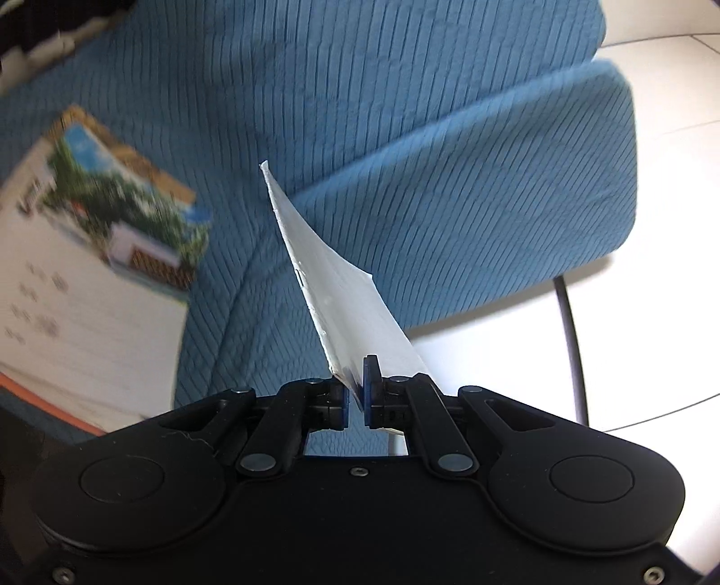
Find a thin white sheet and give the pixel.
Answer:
(342, 293)

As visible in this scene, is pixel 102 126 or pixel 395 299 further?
pixel 395 299

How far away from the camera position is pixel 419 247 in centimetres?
50.0

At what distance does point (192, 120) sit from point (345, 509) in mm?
438

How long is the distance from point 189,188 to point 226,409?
0.34m

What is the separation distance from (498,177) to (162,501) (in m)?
0.45

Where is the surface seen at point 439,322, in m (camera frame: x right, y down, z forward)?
(0.168, 0.085, 0.741)

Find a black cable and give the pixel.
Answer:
(572, 342)

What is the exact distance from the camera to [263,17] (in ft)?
0.87

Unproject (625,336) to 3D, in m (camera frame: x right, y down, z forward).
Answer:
(0.494, 0.098, 0.492)

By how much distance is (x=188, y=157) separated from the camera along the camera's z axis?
0.34m

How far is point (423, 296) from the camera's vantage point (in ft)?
1.96

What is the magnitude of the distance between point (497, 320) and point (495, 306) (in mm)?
33

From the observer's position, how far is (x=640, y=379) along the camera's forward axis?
0.44 m

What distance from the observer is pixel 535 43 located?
27.1 centimetres

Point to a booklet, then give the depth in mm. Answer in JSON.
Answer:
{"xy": [90, 252], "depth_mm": 197}

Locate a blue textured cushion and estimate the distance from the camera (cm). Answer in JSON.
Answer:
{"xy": [450, 158], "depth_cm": 37.1}

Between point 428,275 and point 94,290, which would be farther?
point 428,275

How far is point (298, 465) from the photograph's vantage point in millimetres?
59

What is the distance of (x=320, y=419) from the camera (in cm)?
9.8

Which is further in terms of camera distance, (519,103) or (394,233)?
(394,233)
